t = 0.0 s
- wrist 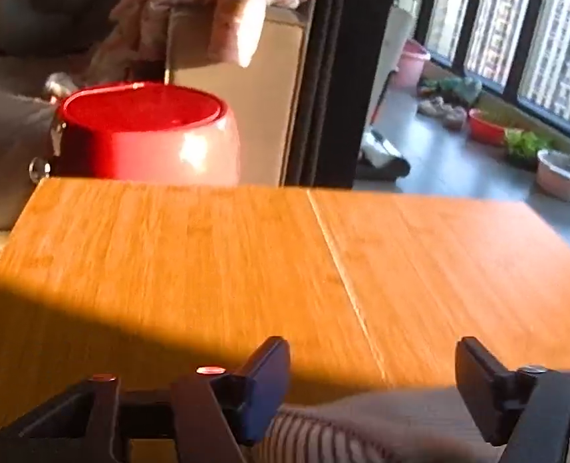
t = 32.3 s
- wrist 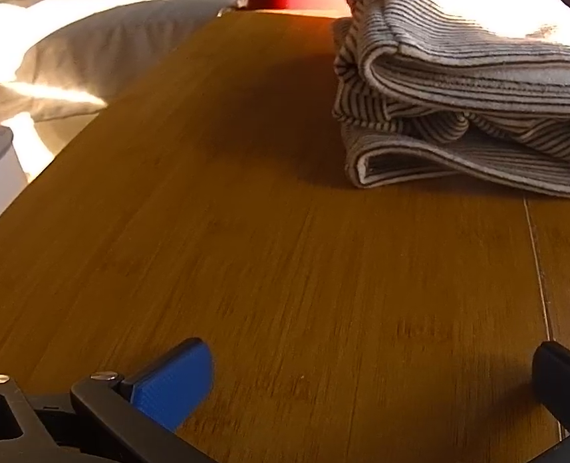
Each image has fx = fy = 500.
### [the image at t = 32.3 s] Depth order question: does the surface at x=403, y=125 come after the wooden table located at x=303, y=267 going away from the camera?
Yep

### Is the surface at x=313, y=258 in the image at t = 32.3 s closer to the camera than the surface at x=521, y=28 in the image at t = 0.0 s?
Yep

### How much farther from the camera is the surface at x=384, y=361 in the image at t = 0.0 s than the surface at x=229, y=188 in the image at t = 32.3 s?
0.2 feet

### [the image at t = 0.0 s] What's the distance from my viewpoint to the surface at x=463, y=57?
10.9 feet

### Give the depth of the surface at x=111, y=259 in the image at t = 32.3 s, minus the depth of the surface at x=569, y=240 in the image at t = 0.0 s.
-4.8 feet

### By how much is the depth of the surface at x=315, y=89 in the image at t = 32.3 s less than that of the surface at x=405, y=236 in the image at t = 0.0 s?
0.4 feet

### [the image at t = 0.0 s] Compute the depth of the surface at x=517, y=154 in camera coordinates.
7.6 feet

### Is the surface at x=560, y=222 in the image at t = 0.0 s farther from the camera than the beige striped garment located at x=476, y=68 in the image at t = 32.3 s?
Yep

